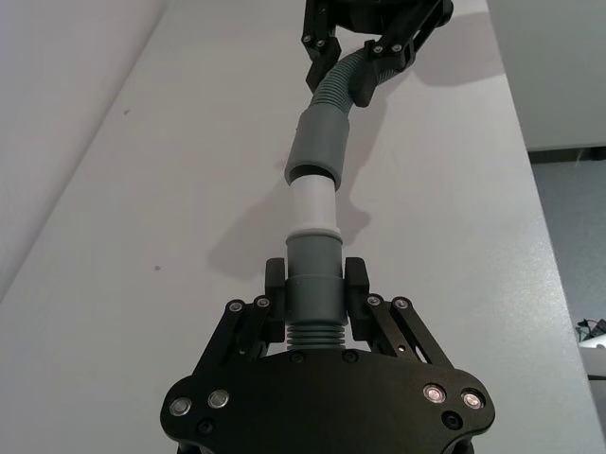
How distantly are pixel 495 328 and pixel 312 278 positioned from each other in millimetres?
166

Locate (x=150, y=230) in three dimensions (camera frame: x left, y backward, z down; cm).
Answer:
(14.6, -35.6, 0.2)

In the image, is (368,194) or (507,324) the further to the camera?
(368,194)

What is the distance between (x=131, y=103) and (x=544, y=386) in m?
0.566

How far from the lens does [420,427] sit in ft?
0.301

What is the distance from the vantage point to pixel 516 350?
0.243 meters

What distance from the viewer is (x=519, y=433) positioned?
21.5cm

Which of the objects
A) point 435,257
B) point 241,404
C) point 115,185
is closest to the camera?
point 241,404

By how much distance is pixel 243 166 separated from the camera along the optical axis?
1.338 feet

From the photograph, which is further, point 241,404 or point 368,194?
point 368,194

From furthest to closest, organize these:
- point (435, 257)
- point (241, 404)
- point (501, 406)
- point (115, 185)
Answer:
point (115, 185) > point (435, 257) > point (501, 406) > point (241, 404)

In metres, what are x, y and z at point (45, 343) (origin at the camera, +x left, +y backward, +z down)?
(0.196, -0.282, 0.088)

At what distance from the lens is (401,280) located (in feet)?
0.923

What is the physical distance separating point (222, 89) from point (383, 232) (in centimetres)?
33.9

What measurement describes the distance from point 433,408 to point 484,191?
26.1cm

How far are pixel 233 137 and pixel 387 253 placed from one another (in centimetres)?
24.7

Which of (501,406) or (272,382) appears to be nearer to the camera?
(272,382)

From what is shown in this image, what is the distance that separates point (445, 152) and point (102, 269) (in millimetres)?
330

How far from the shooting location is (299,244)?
166 mm

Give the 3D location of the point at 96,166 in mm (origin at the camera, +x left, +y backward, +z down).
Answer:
(241, -433, -72)

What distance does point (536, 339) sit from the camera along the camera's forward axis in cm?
24.3

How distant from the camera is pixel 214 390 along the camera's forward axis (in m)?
0.104

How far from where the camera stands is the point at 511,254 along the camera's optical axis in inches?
10.95
